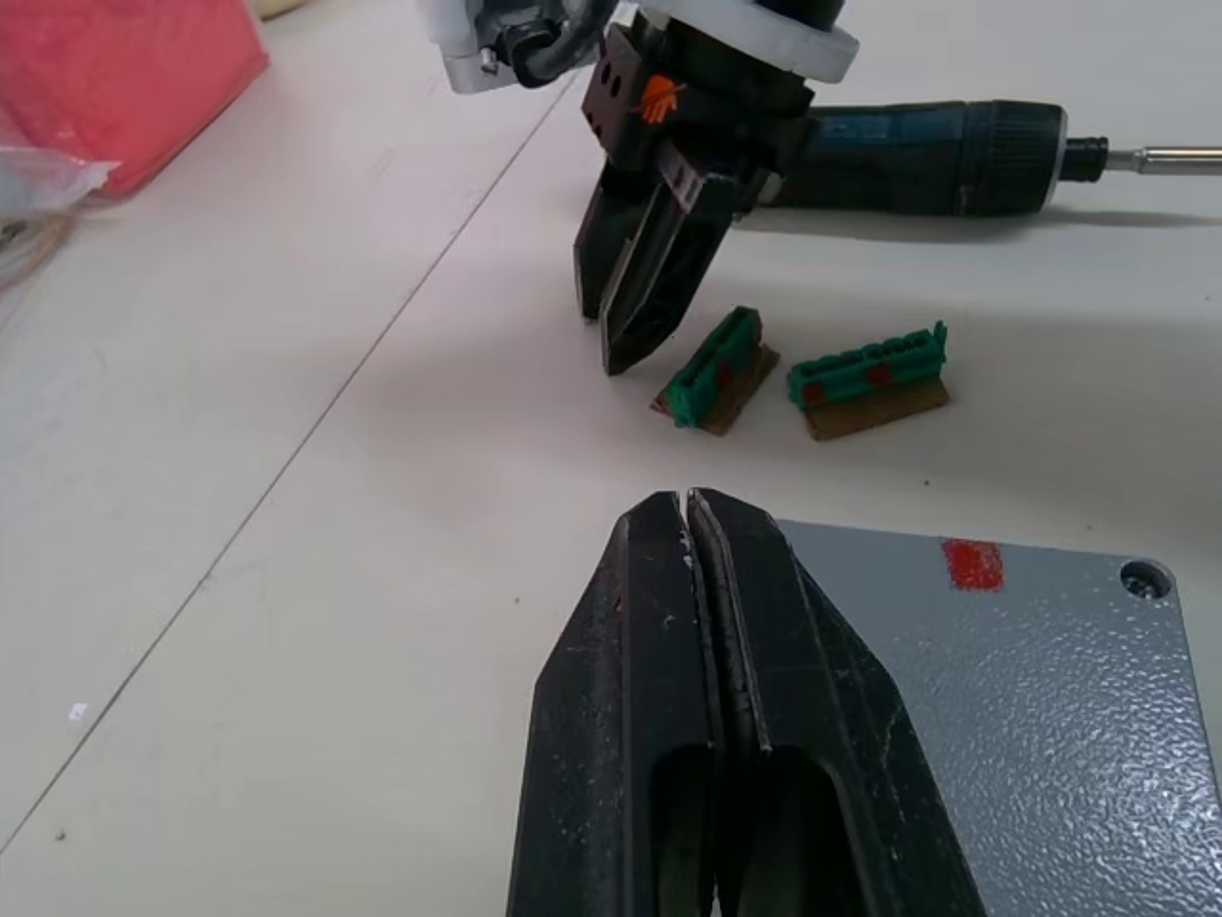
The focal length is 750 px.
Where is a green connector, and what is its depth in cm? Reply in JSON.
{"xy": [842, 377], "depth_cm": 22.4}
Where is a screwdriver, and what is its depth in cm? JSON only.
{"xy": [940, 157], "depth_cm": 26.3}
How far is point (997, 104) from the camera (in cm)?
26.2
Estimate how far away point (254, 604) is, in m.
0.242
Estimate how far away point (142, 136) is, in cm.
43.6
